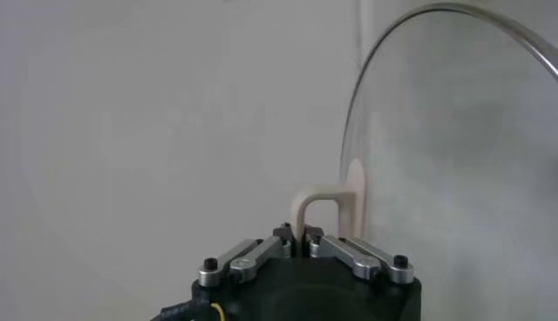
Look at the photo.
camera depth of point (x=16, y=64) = 18.8 inches.
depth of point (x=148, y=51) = 19.1 inches.
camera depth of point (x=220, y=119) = 20.4 inches.
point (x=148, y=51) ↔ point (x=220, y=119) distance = 6.4 inches.
